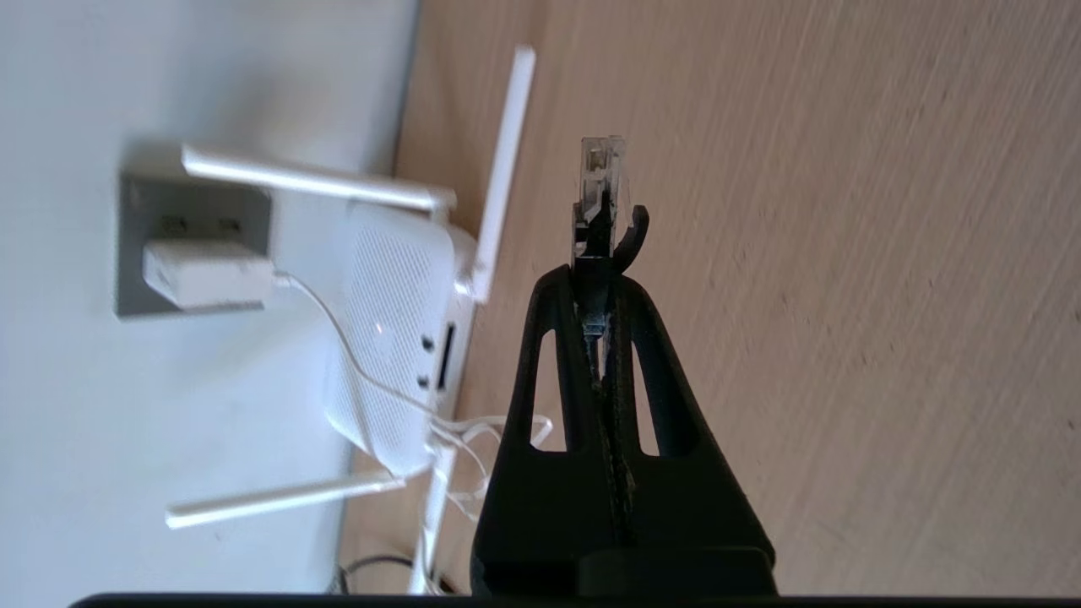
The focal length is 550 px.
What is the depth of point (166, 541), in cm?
40.2
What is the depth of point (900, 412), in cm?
26.5
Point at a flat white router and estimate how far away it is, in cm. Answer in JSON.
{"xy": [385, 338], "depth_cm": 42.2}
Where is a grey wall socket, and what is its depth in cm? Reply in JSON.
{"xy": [135, 252], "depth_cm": 32.5}
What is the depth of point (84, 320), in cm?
31.7
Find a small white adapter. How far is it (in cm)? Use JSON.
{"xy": [207, 274], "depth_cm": 32.7}
